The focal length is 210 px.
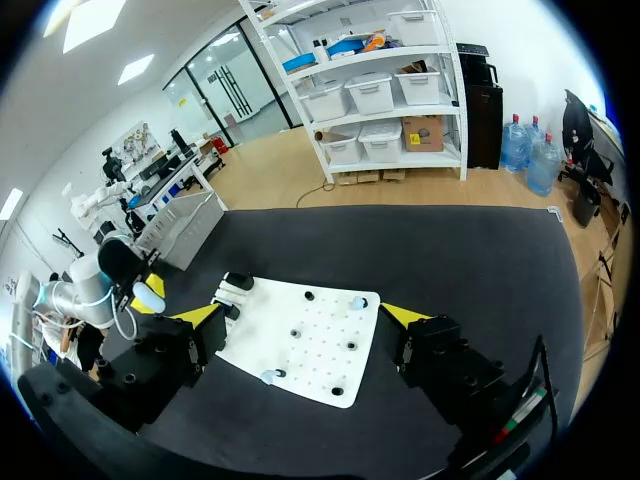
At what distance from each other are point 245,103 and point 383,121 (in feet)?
9.562

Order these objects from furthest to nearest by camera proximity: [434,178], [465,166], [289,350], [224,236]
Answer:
1. [434,178]
2. [465,166]
3. [224,236]
4. [289,350]

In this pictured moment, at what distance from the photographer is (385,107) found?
43.58 inches

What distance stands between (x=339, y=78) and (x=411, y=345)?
1905mm

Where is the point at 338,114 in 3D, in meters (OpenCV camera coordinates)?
(0.213, -0.823, 1.288)

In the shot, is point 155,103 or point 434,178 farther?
point 155,103

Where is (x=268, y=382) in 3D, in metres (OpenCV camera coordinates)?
(-0.047, 0.178, 0.205)

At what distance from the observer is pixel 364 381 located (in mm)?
197

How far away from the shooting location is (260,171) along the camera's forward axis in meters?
2.618

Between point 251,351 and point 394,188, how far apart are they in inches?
60.19

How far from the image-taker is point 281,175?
2.308 meters

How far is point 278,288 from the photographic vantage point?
335 millimetres

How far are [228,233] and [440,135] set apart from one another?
60.82 inches

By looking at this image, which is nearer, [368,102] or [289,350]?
[289,350]

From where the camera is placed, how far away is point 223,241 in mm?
500

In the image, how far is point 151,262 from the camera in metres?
0.292

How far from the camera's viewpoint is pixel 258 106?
325.0 centimetres

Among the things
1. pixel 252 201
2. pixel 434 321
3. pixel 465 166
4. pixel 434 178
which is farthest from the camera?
pixel 252 201

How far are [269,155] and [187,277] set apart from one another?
271.8 centimetres

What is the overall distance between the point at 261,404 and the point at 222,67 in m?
4.277

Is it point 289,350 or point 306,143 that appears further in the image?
point 306,143

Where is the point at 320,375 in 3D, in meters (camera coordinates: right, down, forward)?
(0.016, 0.175, 0.218)

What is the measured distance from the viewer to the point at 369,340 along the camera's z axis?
0.744 ft
